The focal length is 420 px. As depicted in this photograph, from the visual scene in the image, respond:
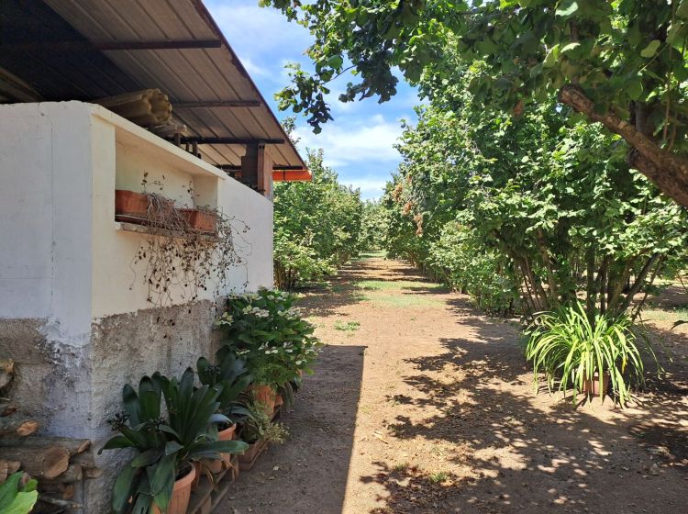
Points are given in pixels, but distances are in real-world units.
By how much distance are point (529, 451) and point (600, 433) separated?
985 millimetres

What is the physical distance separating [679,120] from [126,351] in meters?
3.74

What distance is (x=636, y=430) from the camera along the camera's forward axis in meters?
4.56

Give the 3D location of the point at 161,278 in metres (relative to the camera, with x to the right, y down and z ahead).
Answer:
(-1.37, 0.16, 3.20)

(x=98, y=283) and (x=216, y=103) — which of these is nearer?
(x=98, y=283)

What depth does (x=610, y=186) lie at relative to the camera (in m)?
5.46

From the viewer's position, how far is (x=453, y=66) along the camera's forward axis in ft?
23.9

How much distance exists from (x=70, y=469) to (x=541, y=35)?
3.39 metres

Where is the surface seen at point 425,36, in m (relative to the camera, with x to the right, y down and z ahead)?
(0.65, -1.75, 3.37)

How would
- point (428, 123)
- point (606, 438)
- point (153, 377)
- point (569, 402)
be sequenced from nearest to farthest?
point (153, 377), point (606, 438), point (569, 402), point (428, 123)

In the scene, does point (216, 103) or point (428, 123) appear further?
point (428, 123)

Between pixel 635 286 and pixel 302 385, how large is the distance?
5124mm

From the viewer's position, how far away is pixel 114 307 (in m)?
2.63

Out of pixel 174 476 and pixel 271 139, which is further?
pixel 271 139

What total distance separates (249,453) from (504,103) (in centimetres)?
347

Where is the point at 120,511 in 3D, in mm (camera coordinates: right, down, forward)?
(-1229, 1401, 2332)

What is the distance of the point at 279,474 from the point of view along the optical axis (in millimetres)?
3637

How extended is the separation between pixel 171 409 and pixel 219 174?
2276mm

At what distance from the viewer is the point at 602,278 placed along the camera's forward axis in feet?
20.9

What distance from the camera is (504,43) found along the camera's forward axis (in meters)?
2.80

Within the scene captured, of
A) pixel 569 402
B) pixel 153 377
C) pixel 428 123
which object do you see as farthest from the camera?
pixel 428 123

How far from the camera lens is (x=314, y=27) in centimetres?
427

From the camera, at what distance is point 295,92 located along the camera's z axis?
3.94 m
